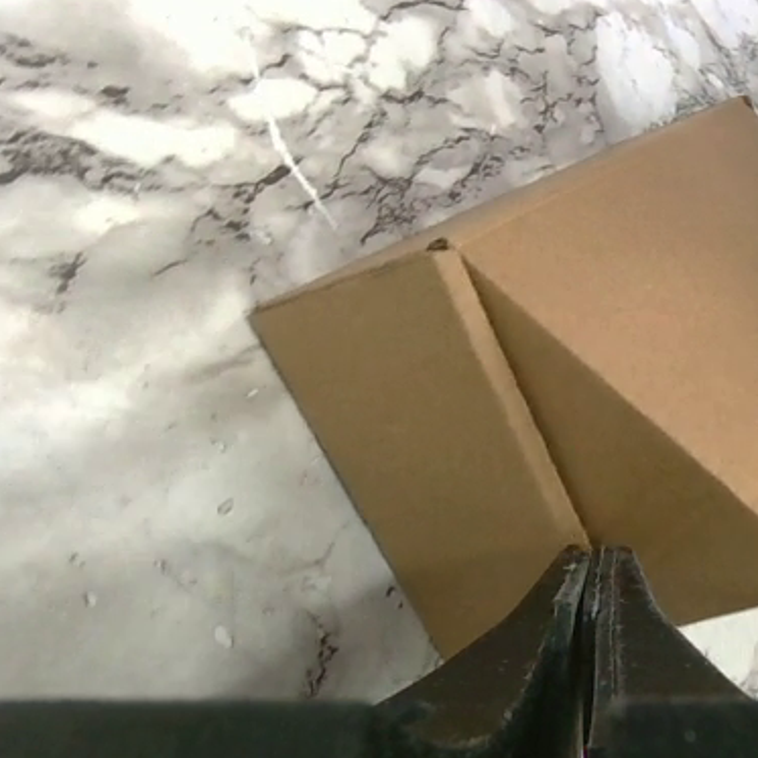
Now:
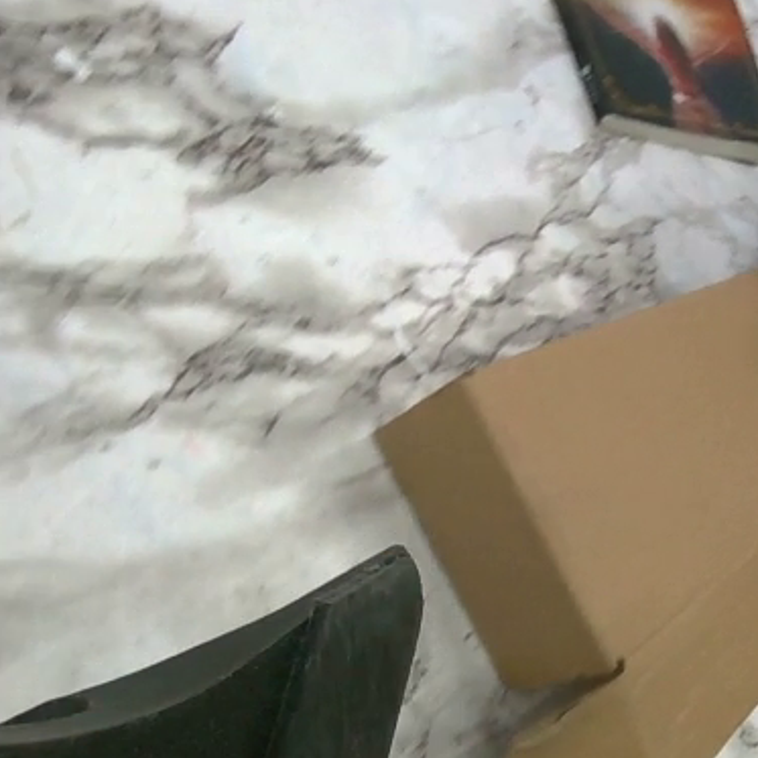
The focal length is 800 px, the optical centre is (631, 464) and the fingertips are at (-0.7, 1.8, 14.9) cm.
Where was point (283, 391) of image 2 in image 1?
[87, 213]
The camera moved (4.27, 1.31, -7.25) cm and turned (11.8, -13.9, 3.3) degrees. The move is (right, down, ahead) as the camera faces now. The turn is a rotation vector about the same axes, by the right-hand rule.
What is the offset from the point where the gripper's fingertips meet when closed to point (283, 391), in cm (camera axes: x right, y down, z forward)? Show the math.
Match in image 1: (87, 213)
Lens distortion: small
Corrected for the turn = (87, 213) rotated by (-11.8, 13.9, -3.3) degrees = (341, 426)
Parallax in x = 341 - 283 = 58 px
Pixels from centre = 341 - 631 = -290 px
Depth = (focal length * move right - pixels from centre * move ahead) / parallax = (800 * 4.27 - (-290) * (-7.25)) / 58 = (3416 - 2102.5) / 58 = 1313.5 / 58 = 22.6 cm
Right of the camera = (x - centre x) * depth / focal length = (283 - 631) * 22.6 / 800 = -9.8 cm
Down from the camera = (y - centre y) * depth / focal length = (391 - 464) * 22.6 / 800 = -2.1 cm
Offset = (right, down, depth) - fingertips = (-9.8, -2.1, 22.6) - (-0.7, 1.8, 14.9) = (-9.1, -3.9, 7.7) cm
Is that point where the fingertips would close? no
